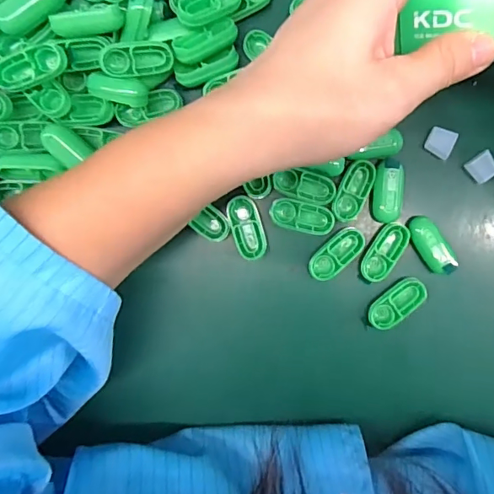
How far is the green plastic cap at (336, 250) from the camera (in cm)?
25.3
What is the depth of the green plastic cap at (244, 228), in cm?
24.8
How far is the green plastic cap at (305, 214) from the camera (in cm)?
25.1
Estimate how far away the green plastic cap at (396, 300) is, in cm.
25.6
